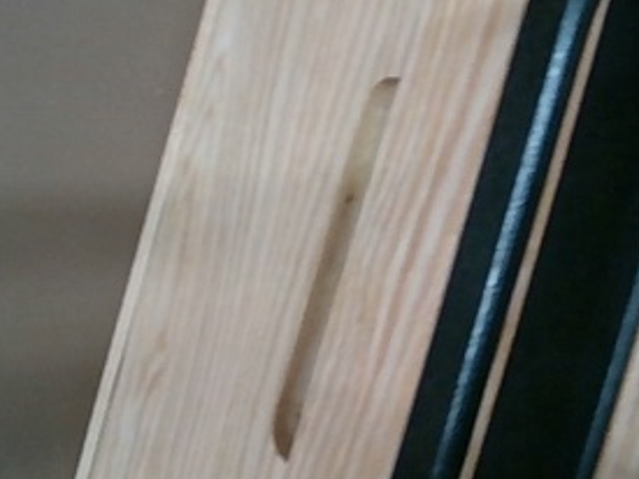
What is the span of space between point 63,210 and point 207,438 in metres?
0.123

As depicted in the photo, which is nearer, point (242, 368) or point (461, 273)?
point (461, 273)

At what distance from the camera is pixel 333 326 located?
26.7 centimetres

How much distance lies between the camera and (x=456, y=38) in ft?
0.796

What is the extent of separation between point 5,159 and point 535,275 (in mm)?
244

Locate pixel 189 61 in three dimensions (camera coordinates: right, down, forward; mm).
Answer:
(-58, -78, 393)

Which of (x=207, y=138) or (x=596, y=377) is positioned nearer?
(x=596, y=377)

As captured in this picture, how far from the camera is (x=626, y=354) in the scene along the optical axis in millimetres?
185

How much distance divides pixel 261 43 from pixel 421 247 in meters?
0.135

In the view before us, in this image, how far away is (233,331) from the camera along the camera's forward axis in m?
0.322

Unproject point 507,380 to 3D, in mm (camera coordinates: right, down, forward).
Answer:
(41, 31, 199)

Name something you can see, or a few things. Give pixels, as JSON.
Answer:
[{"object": "handle", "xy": [512, 333]}]

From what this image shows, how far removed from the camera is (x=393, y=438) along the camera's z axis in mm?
238

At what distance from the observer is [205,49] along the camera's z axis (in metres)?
0.381

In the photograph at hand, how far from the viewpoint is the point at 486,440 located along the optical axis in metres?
0.200

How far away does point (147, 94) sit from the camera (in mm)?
388

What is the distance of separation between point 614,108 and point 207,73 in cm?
21.9

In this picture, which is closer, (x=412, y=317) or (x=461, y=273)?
(x=461, y=273)
